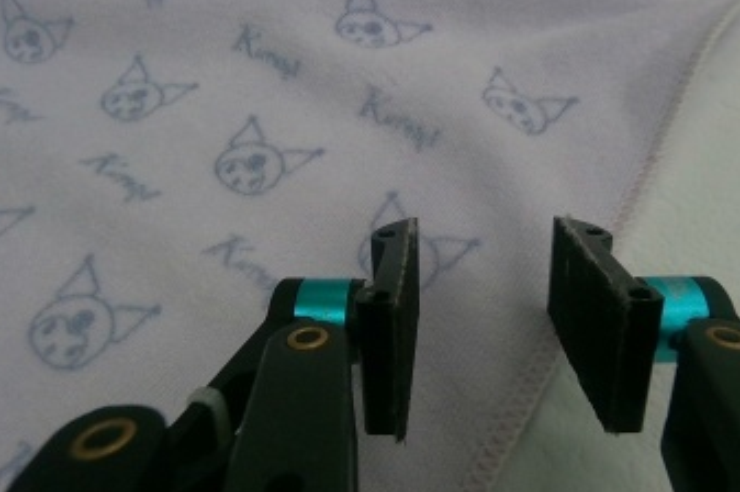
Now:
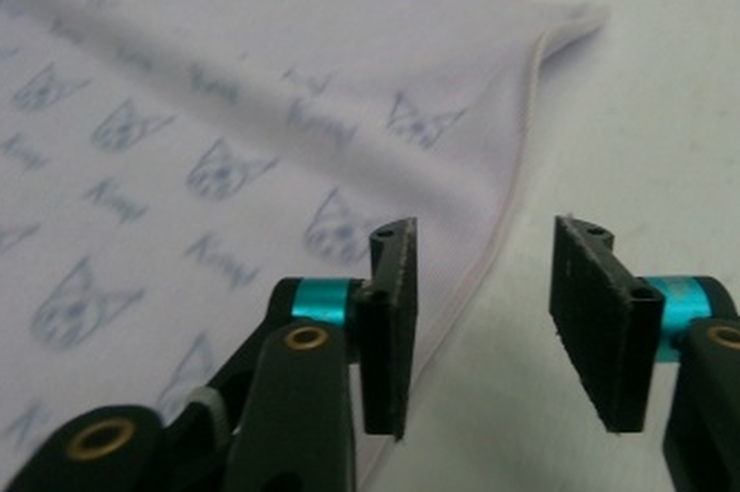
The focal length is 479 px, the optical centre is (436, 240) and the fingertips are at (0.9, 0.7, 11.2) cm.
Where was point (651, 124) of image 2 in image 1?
out of view
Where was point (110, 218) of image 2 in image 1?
[123, 202]
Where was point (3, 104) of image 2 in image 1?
out of view
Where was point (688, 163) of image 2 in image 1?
out of view
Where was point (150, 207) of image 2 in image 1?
[171, 192]
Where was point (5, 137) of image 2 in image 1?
out of view
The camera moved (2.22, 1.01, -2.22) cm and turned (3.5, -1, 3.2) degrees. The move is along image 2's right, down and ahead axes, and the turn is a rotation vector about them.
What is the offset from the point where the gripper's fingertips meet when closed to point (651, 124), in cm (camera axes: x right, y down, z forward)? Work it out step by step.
In image 1: out of view, so can't triangulate
Depth by eye: about 16.8 cm
Right of the camera = (x - centre x) * depth / focal length = (651 - 436) * 16.8 / 479 = 7.5 cm
Down from the camera = (y - centre y) * depth / focal length = (124 - 240) * 16.8 / 479 = -4.1 cm
Offset = (right, down, depth) - fingertips = (7.5, -4.1, 16.8) - (0.9, 0.7, 11.2) = (6.6, -4.8, 5.6) cm
Would closing now pinch that exact spot? no
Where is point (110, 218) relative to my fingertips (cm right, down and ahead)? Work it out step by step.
In image 1: (123, 202)
Lens distortion: small
Without the rotation = (123, 202) rotated by (-3.5, 1, -3.2) degrees = (135, 249)
Parallax in y = 249 - 218 = 31 px
Pixels from centre = 249 - 240 = 9 px
Depth = (focal length * move down - pixels from centre * move ahead) / parallax = (479 * 1.01 - 9 * (-2.22)) / 31 = (483.79 - (-19.98)) / 31 = 503.77 / 31 = 16.3 cm
Right of the camera = (x - centre x) * depth / focal length = (110 - 436) * 16.3 / 479 = -11.1 cm
Down from the camera = (y - centre y) * depth / focal length = (218 - 240) * 16.3 / 479 = -0.7 cm
Offset = (right, down, depth) - fingertips = (-11.1, -0.7, 16.3) - (0.9, 0.7, 11.2) = (-12.0, -1.4, 5.1) cm
Would closing now pinch that exact spot? no
